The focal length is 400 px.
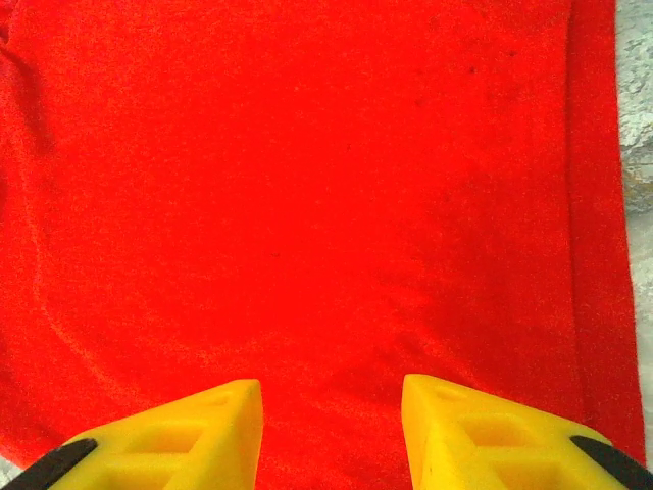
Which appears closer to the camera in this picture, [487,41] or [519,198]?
[519,198]

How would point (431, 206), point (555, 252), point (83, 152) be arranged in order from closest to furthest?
point (555, 252)
point (431, 206)
point (83, 152)

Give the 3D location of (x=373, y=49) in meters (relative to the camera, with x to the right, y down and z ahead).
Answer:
(0.025, -0.104, 0.211)

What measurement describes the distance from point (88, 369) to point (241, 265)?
11.4 cm

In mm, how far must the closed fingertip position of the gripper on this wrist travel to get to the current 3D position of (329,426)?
82

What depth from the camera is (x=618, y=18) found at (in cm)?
16.8

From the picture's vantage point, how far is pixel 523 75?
0.576 feet

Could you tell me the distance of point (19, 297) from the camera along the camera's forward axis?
261 millimetres

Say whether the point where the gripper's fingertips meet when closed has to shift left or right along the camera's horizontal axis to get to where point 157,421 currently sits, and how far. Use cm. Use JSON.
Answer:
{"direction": "left", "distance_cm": 3.2}

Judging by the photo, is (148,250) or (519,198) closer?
(519,198)

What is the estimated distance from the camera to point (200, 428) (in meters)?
0.070

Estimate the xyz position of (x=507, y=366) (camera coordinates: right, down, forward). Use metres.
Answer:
(0.066, 0.044, 0.145)

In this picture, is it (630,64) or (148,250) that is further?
(148,250)

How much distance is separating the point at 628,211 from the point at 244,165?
179mm

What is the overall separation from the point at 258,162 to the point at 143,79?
13.2 centimetres

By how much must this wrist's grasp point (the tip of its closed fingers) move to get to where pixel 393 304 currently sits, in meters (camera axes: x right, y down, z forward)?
(0.026, -0.011, 0.074)

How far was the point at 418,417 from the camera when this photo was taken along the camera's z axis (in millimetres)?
79

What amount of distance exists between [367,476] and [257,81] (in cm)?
21.3

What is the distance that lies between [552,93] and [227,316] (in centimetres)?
17.9

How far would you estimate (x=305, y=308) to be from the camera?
18.1 centimetres

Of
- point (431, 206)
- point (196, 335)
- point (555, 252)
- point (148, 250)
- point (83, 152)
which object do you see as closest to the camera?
point (555, 252)

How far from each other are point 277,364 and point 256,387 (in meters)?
0.094

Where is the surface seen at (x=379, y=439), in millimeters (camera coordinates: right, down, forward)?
(20, 76, 156)

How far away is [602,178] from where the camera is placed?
0.500 ft

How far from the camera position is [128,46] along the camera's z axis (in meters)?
0.298

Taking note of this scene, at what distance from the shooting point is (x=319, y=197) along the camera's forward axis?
7.77 inches

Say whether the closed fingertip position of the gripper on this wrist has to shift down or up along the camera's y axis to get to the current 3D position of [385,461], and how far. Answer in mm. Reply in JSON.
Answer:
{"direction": "down", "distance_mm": 49}
